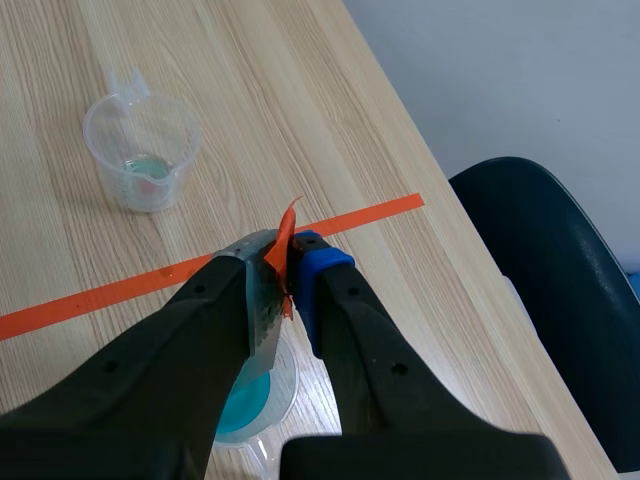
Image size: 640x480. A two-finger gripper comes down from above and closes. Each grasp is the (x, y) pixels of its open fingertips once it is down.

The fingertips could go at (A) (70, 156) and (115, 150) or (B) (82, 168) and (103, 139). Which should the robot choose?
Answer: A

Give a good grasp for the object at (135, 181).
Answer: [[79, 167], [113, 157]]

